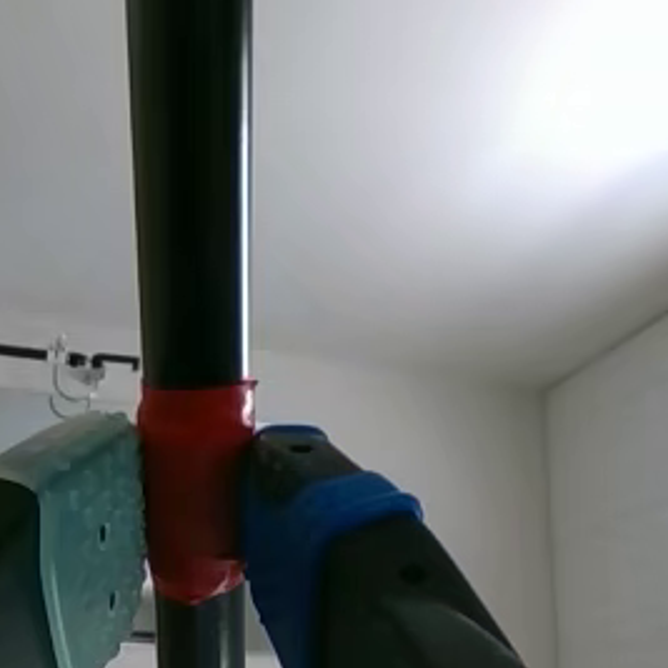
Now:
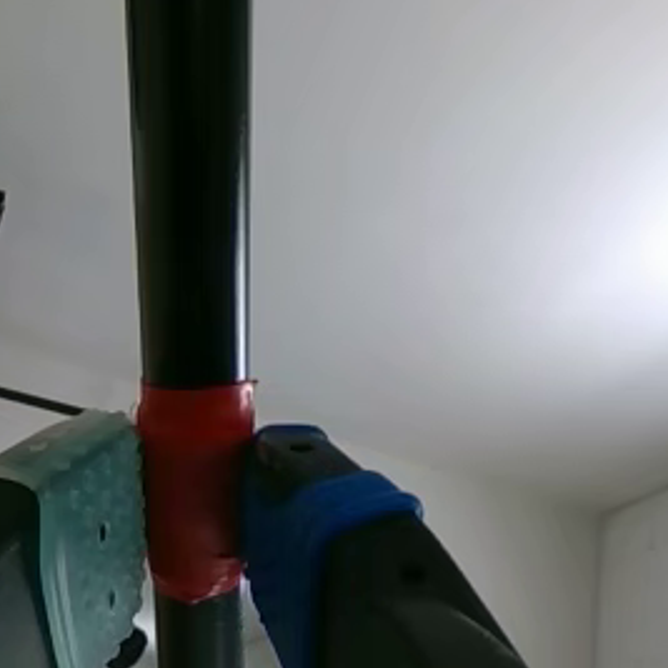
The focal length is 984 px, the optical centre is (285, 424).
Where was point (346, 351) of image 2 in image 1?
[264, 255]
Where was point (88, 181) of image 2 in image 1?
out of view
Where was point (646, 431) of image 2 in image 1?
[574, 299]
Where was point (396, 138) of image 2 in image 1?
[278, 21]
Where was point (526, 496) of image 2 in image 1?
[466, 381]
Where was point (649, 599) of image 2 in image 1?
[596, 465]
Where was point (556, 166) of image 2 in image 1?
[445, 31]
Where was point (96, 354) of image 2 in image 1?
[11, 292]
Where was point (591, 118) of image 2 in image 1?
out of view
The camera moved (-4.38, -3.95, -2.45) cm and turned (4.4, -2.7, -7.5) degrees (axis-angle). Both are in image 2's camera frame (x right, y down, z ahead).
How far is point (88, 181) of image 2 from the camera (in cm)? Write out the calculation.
Same point in image 1: out of view, so can't triangulate
Depth by eye ≈ 181.3 cm
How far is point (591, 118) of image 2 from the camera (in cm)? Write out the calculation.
Same point in image 1: out of view, so can't triangulate
Depth by eye ≈ 147.8 cm
